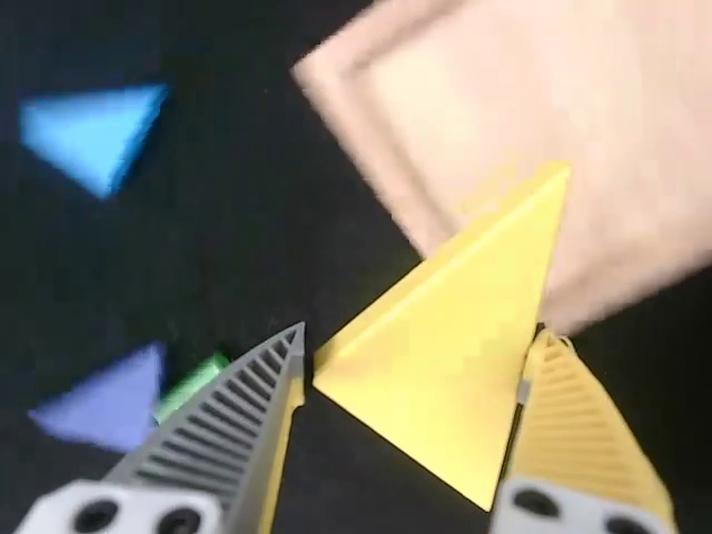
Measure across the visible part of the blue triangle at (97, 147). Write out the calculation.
Actual span ~ 3.4 cm
Edges: (91, 93), (103, 197)
Apparent span = sqrt((103 - 91)**2 + (197 - 93)**2) = 105 px
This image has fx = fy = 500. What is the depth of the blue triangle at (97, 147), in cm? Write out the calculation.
Depth = focal length * actual span / apparent span = 500 * 3.4 / 105 = 16.2 cm
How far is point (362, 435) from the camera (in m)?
0.19
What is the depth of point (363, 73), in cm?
15.4
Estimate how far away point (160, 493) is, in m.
0.07
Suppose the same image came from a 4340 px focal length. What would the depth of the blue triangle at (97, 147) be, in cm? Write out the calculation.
Depth = focal length * actual span / apparent span = 4340 * 3.4 / 105 = 140.5 cm
